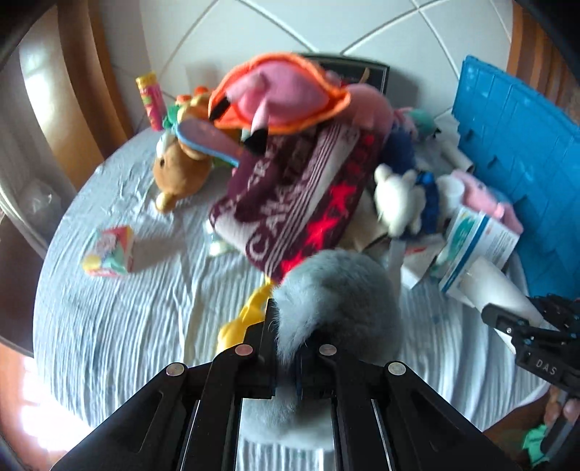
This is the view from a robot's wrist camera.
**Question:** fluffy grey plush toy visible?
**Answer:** Yep

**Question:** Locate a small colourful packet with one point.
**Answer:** (109, 250)

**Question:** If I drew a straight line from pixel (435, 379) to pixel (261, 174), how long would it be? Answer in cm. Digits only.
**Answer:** 30.4

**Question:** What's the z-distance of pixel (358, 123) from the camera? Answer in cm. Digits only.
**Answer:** 24.6

